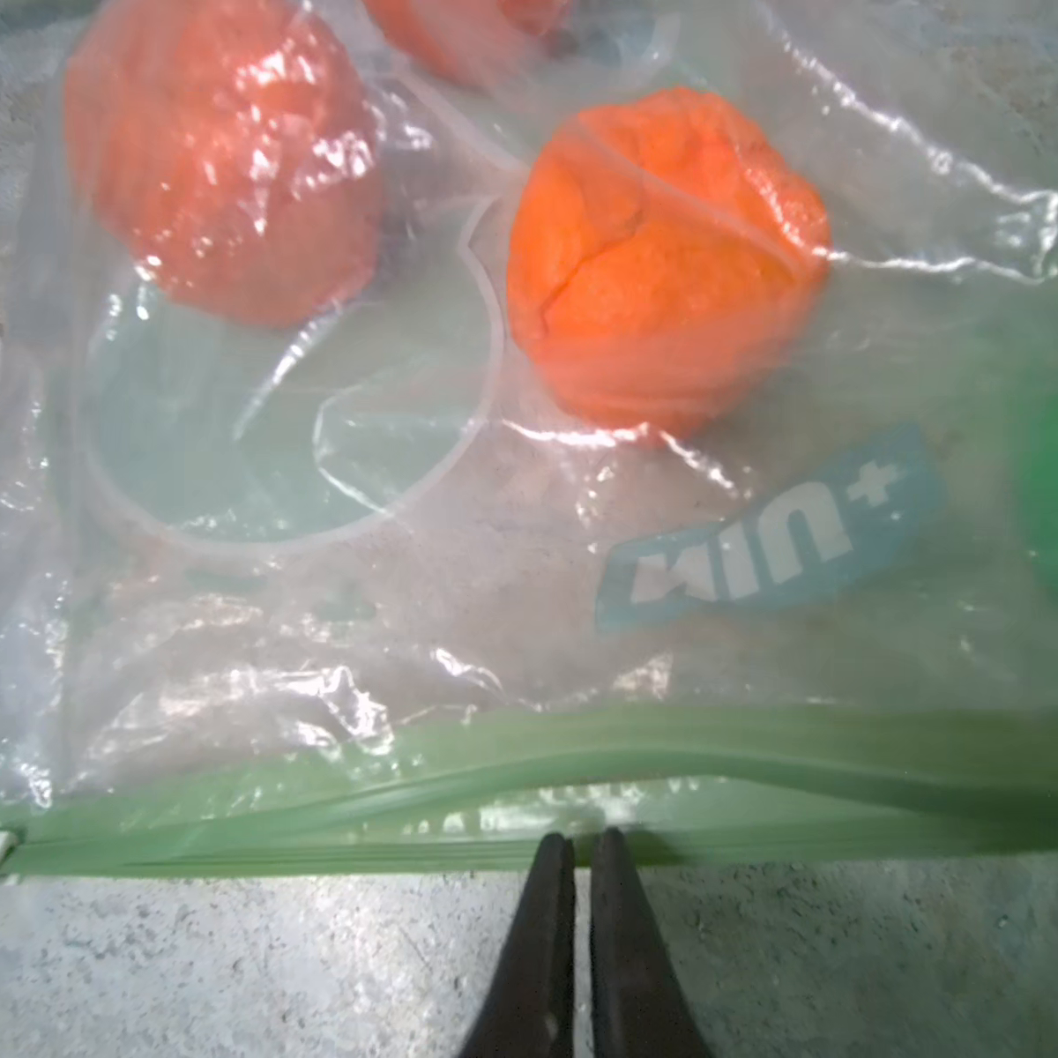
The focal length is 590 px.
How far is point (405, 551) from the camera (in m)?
0.128
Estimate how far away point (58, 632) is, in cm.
13.5
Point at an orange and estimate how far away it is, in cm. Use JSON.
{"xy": [219, 126], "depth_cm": 11.8}
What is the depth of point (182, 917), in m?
0.121
